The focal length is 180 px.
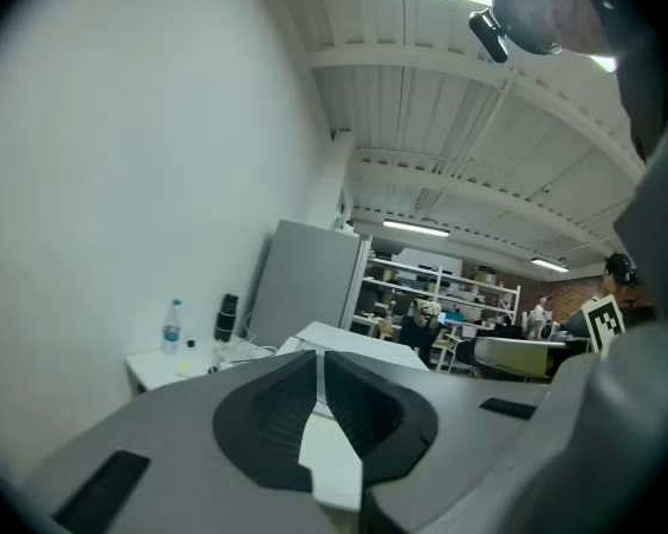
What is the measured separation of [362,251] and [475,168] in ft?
6.625

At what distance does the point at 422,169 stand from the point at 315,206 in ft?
5.349

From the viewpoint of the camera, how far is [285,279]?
3.164 ft

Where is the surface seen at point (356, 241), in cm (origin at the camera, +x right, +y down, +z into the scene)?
(12.6, -14.2, 98.8)

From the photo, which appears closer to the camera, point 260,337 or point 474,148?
point 260,337

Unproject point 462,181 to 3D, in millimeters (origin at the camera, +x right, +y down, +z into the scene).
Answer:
(1805, -1173, 2043)

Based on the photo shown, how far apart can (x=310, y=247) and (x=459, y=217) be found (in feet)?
10.588

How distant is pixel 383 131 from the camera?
1668mm

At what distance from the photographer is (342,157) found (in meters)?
1.715

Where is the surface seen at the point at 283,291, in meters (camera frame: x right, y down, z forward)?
(-0.280, 0.136, 0.960)

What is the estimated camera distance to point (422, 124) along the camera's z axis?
140.4 cm

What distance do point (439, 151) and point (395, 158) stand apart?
0.577 m

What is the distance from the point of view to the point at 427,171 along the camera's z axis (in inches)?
84.19

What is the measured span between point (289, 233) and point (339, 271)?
359 mm

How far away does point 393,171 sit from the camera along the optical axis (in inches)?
89.14

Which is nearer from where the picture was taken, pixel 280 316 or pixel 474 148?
pixel 280 316

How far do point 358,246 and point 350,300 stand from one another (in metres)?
0.302

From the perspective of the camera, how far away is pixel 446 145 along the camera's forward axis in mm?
1552

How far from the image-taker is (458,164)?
1.745m

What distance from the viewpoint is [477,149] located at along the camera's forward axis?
4.601 ft
